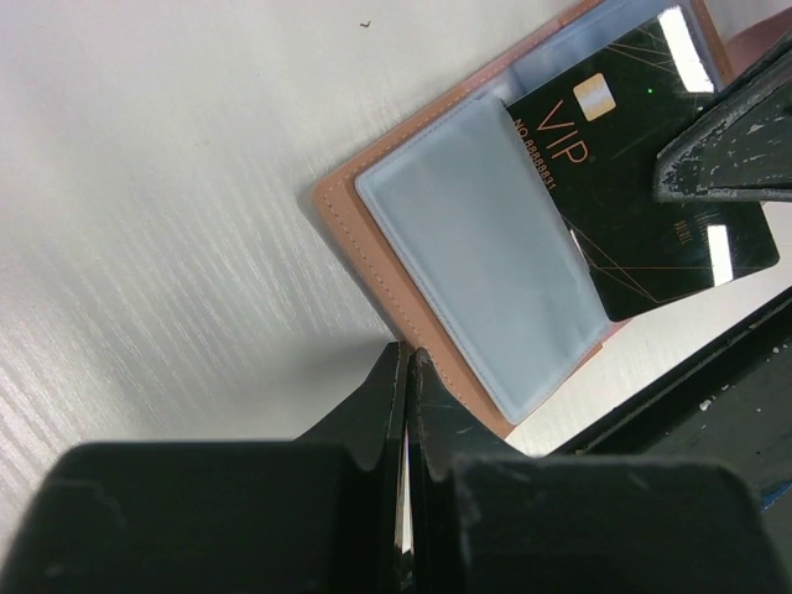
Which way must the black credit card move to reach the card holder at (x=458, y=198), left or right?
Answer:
Left
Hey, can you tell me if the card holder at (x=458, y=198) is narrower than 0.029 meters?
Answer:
No
